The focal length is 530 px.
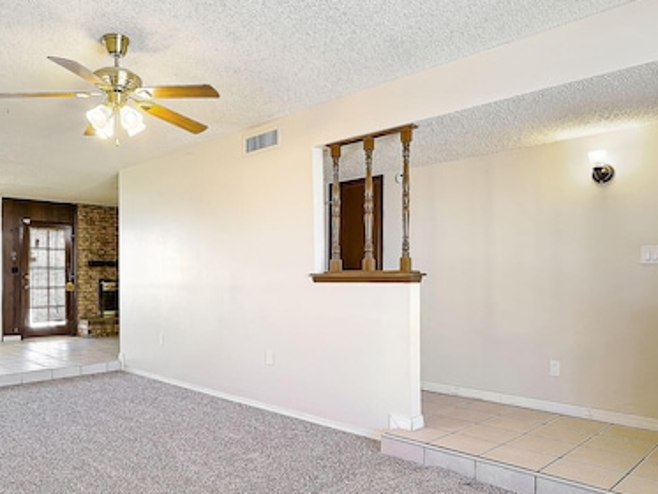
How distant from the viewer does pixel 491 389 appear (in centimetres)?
457

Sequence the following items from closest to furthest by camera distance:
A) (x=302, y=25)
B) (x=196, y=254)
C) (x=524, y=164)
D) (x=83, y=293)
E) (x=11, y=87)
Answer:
(x=302, y=25) → (x=11, y=87) → (x=524, y=164) → (x=196, y=254) → (x=83, y=293)

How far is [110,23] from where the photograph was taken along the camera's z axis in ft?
9.06

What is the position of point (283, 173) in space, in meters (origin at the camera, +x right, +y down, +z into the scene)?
(-0.40, -0.60, 4.47)

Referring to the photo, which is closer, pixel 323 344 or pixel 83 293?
pixel 323 344

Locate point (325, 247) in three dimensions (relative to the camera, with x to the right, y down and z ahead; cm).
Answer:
(-4, 2, 433)

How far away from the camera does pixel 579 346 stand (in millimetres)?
4094

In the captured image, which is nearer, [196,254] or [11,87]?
[11,87]

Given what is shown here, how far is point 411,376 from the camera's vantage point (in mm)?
3636

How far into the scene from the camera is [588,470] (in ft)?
9.35

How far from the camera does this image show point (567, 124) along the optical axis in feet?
12.6

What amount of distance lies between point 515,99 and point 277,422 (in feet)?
9.28

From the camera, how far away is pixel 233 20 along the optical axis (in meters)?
2.82

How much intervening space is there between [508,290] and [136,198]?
424 centimetres

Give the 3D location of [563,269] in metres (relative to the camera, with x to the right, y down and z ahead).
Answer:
(1.80, 0.18, 4.24)

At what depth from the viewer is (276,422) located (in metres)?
4.10

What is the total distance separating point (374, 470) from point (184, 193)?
3529mm

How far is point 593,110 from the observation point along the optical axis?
3.52 meters

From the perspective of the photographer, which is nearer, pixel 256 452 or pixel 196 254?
pixel 256 452

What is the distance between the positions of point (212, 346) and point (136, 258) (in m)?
1.80

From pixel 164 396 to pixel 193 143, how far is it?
251 cm

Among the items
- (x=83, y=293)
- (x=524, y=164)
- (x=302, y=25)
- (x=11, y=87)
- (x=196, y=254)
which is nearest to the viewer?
(x=302, y=25)

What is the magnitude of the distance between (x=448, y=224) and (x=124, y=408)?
11.0 ft
